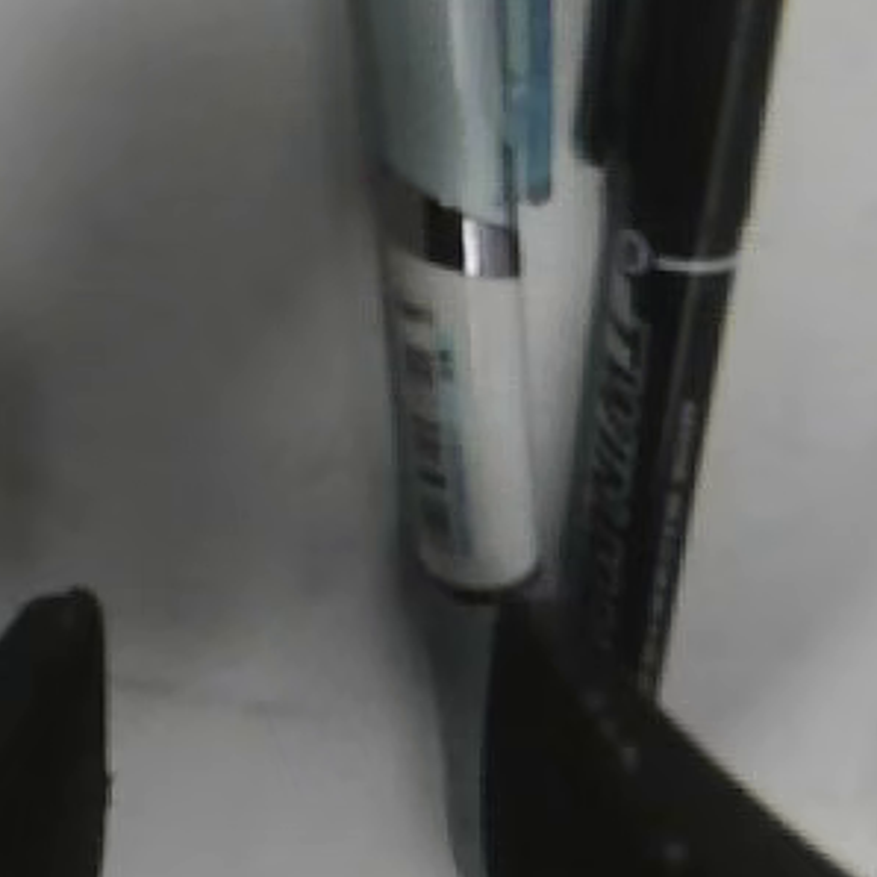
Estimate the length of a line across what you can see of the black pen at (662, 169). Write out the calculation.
True size ~ 1.3 cm
Opposite edges: (594, 161), (751, 180)
Size in the image = sqrt((751 - 594)**2 + (180 - 161)**2) = 158 px
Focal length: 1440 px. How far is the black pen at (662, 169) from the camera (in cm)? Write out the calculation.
Depth = focal length * true size / size in the image = 1440 * 1.3 / 158 = 11.8 cm
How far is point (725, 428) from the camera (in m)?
0.14
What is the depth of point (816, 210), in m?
0.14
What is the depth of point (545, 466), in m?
0.14
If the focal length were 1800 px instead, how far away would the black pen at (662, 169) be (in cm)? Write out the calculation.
Depth = focal length * true size / size in the image = 1800 * 1.3 / 158 = 14.8 cm
